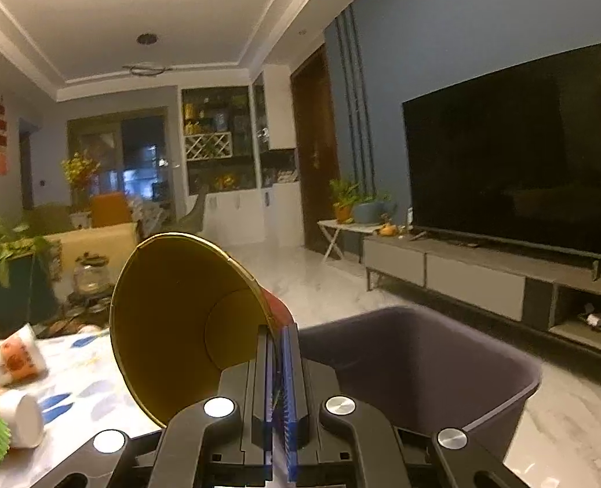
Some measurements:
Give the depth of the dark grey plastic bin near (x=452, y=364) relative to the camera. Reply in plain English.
In this image, the depth of the dark grey plastic bin near (x=452, y=364) is roughly 0.3 metres.
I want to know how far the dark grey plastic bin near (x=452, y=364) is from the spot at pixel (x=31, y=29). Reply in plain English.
The vector from the dark grey plastic bin near (x=452, y=364) to the spot at pixel (x=31, y=29) has a length of 4.1 metres.
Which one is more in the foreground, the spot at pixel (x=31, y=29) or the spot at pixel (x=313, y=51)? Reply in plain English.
Of the spot at pixel (x=313, y=51) and the spot at pixel (x=31, y=29), the one nearer the lens is the spot at pixel (x=31, y=29).
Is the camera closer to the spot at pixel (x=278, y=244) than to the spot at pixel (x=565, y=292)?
No.
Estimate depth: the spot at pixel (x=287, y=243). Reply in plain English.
The distance from the camera to the spot at pixel (x=287, y=243) is 4.8 metres.
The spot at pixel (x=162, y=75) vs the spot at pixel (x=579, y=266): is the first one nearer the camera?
No.
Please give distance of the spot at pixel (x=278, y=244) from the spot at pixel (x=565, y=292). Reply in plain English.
The 3D distance between the spot at pixel (x=278, y=244) and the spot at pixel (x=565, y=292) comes to 4.0 metres.
